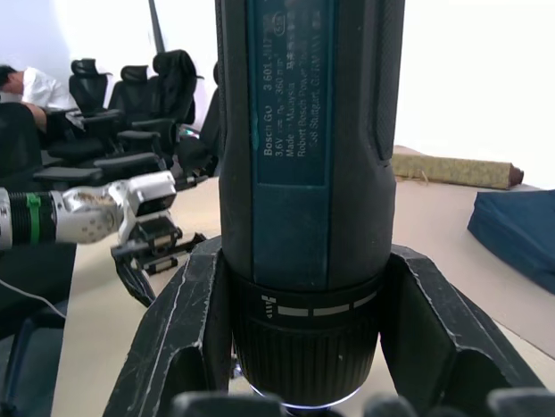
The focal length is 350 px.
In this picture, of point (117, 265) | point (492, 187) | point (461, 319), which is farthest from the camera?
point (492, 187)

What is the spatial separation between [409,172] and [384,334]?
66.7cm

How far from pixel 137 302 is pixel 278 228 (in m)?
0.36

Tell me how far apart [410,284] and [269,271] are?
28mm

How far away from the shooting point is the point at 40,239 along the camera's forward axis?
14.28 inches

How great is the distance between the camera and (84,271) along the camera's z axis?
429 millimetres

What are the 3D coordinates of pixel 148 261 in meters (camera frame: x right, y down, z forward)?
(-0.136, 0.055, 0.368)

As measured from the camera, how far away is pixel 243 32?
58 mm

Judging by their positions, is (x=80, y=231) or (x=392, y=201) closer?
(x=392, y=201)

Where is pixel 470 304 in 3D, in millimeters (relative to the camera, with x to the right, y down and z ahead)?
(35, 17, 63)

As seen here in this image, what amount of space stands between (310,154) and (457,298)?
0.04 m

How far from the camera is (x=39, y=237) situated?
0.36m

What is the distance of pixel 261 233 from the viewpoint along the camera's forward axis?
0.07m

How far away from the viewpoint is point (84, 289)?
39.7 centimetres

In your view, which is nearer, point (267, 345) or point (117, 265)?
point (267, 345)

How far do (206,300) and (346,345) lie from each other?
0.03 metres

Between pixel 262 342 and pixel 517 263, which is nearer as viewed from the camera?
pixel 262 342

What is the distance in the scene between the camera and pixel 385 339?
3.26 inches

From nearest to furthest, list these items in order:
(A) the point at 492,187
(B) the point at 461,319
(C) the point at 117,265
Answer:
(B) the point at 461,319 < (C) the point at 117,265 < (A) the point at 492,187

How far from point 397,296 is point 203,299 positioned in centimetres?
4.0

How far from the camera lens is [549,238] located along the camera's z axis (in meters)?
0.40

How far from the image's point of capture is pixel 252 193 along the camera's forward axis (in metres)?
0.06

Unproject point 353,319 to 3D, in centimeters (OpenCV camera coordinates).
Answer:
(1.6, 2.3, 7.2)
